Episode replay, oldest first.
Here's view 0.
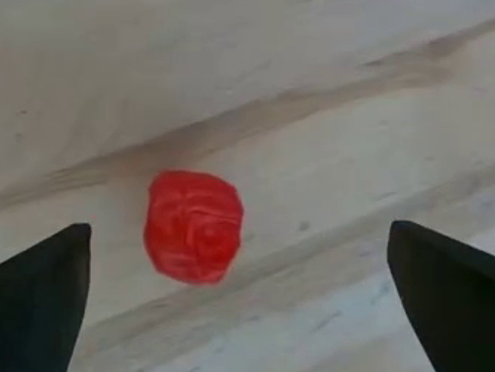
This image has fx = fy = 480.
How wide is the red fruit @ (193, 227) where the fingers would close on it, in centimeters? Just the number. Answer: 2.4
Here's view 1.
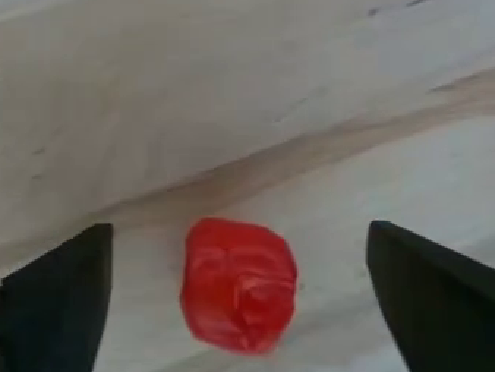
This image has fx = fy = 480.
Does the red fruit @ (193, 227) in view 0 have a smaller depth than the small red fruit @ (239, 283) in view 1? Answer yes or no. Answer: no
